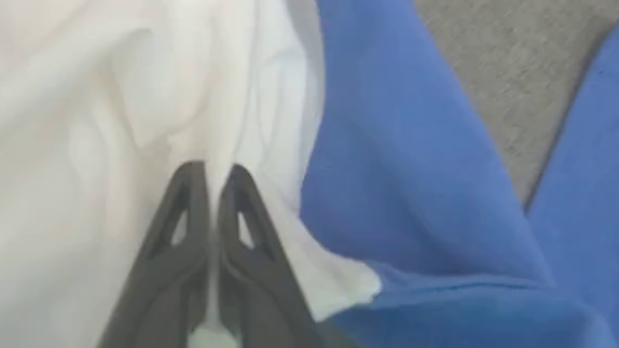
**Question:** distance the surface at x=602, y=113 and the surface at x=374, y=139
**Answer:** About 66 millimetres apart.

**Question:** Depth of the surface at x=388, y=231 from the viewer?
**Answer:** The surface at x=388, y=231 sits about 161 millimetres away.

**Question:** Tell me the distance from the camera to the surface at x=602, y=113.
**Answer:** It's roughly 173 millimetres from the lens.

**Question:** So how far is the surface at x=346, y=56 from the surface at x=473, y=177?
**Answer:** Roughly 48 millimetres.

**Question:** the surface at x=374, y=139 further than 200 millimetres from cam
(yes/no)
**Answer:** no

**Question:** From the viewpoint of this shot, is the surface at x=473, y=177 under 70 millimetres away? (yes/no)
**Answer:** no

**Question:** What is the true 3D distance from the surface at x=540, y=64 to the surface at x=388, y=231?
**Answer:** 68 millimetres

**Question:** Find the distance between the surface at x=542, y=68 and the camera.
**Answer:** Estimated at 173 millimetres.

